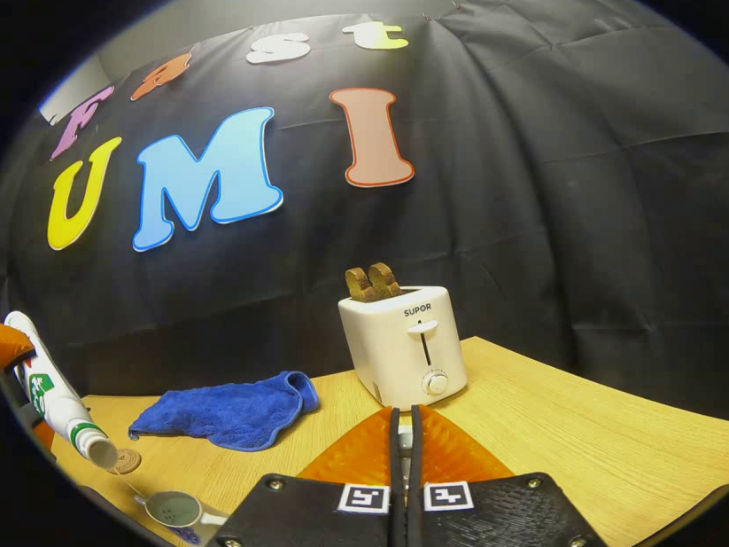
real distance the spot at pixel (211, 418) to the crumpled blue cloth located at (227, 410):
34 mm.
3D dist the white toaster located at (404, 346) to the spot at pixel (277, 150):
530 mm.
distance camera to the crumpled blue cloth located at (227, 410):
369 mm.
